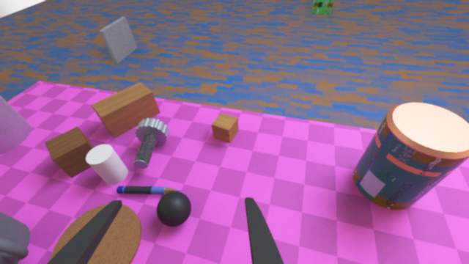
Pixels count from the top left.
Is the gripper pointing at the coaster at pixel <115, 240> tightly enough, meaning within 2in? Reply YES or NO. NO.
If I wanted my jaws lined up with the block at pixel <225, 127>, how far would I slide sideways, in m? Right: 0.03m.
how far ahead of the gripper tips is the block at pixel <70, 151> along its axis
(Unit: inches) 5in.
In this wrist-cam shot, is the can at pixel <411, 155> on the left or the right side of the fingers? Right.
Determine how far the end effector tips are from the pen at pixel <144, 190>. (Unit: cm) 14cm.
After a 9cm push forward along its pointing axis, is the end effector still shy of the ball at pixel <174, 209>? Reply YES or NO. NO.
